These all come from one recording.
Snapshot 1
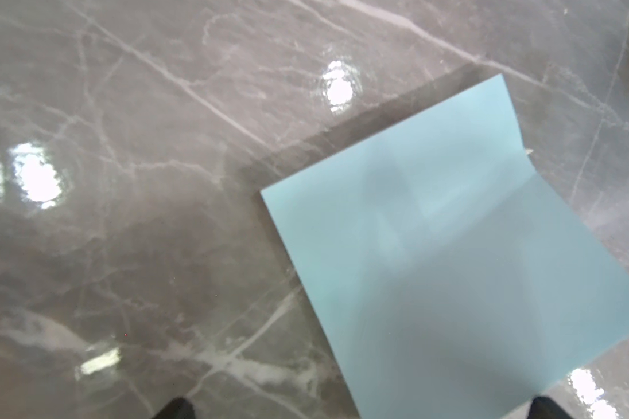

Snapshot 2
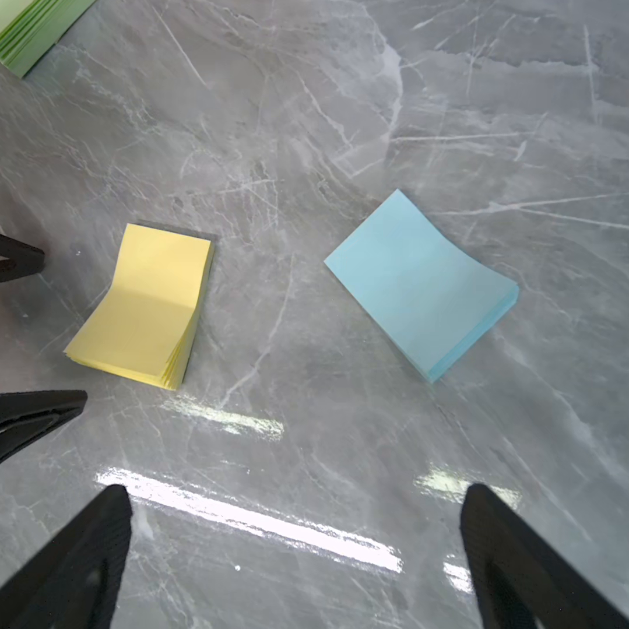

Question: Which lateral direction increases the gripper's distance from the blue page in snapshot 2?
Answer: left

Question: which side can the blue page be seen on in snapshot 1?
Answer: right

